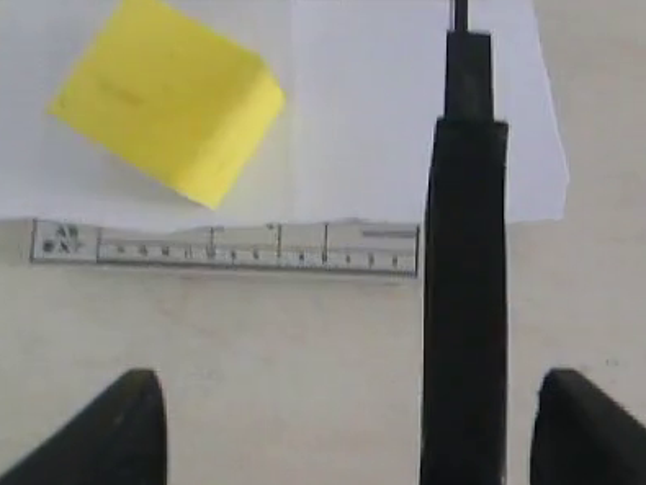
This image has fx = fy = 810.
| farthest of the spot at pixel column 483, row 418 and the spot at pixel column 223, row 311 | the spot at pixel column 223, row 311 |
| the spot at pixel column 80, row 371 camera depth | 394 millimetres |
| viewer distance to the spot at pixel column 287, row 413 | 380 millimetres |
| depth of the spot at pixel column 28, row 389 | 396 millimetres |
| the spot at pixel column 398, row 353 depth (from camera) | 376 millimetres |
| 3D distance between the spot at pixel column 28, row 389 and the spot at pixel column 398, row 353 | 177 millimetres |
